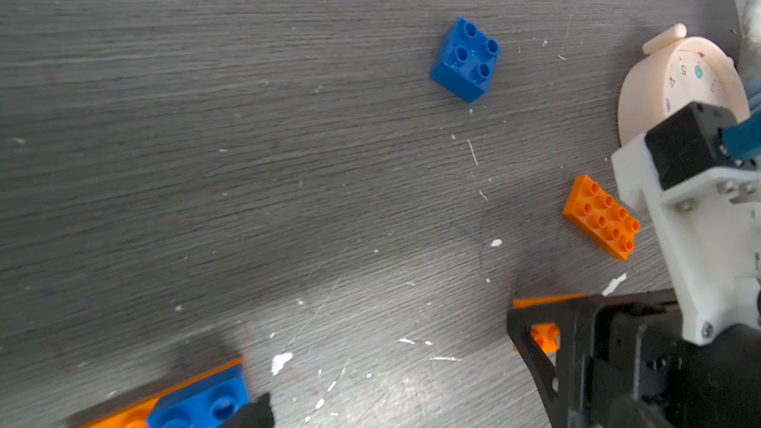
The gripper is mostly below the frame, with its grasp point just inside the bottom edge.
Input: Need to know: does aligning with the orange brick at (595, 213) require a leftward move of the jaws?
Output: No
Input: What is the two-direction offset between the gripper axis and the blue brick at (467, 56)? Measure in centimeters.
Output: You'd move 2.0 cm right and 7.1 cm up.
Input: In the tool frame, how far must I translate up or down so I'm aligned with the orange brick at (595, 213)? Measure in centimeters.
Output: Move the gripper 2.7 cm down.
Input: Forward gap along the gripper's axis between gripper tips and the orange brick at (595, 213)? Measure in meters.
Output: Something like 0.174 m.
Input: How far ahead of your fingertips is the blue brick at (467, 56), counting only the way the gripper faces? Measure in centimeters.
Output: 16.3 cm ahead.
